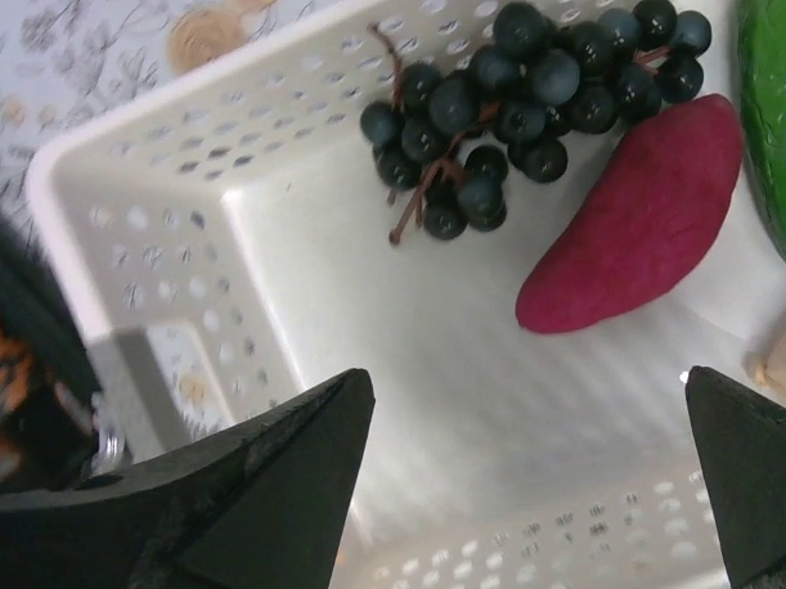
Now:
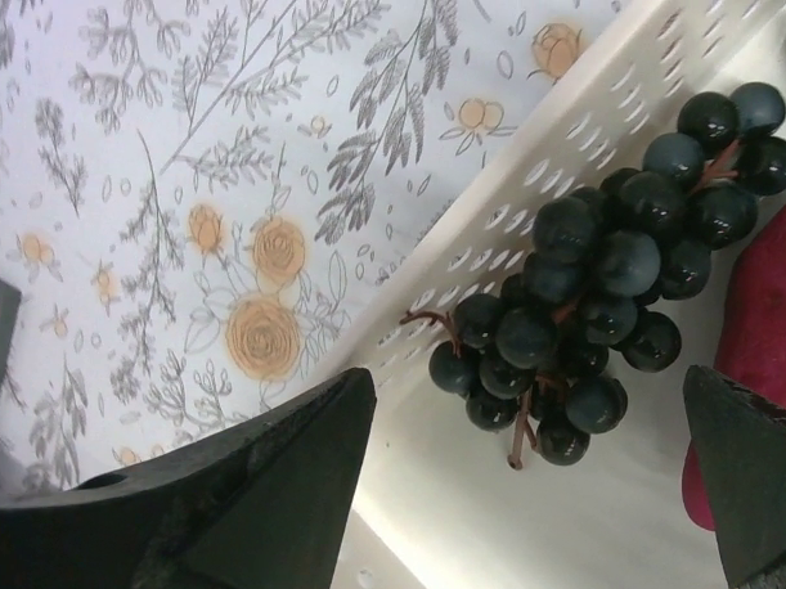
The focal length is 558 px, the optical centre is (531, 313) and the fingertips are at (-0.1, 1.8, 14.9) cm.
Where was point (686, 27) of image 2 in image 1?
out of view
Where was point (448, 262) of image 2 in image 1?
[423, 1]
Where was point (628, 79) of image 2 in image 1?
out of view
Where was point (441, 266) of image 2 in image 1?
[417, 1]
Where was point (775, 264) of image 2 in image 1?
[654, 132]
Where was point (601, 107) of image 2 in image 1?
out of view
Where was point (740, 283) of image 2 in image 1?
[625, 142]
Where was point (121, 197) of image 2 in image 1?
out of view
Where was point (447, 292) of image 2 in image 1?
[407, 41]
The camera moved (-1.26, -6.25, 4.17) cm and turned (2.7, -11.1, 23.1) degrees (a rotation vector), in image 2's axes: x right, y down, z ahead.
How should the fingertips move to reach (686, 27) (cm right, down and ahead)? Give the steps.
In image 1: out of view, so can't triangulate
Depth: about 13.4 cm
Right of the camera = (x - centre x) * depth / focal length = (686 - 531) * 13.4 / 558 = 3.7 cm
Down from the camera = (y - centre y) * depth / focal length = (27 - 313) * 13.4 / 558 = -6.9 cm
From the fingertips = (right, down, depth) - fingertips = (3.7, -6.9, 13.4) - (-0.1, 1.8, 14.9) = (3.8, -8.7, -1.5) cm
Would the fingertips close on that exact spot? no
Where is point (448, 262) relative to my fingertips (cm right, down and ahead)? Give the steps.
In image 1: (423, 1)
Lens distortion: small
Without the rotation = (423, 1) rotated by (-2.7, 11.1, -23.1) degrees = (429, 87)
Parallax in y = 87 - 262 = -175 px
Pixels from centre = 87 - 313 = -226 px
Depth = (focal length * move down - pixels from centre * move ahead) / parallax = (558 * (-6.25) - (-226) * 4.17) / (-175) = (-3487.5 - (-942.42)) / (-175) = -2545.08 / (-175) = 14.5 cm
Right of the camera = (x - centre x) * depth / focal length = (448 - 531) * 14.5 / 558 = -2.2 cm
Down from the camera = (y - centre y) * depth / focal length = (262 - 313) * 14.5 / 558 = -1.3 cm
From the fingertips = (right, down, depth) - fingertips = (-2.2, -1.3, 14.5) - (-0.1, 1.8, 14.9) = (-2.1, -3.1, -0.4) cm
Would the fingertips close on that exact spot? no
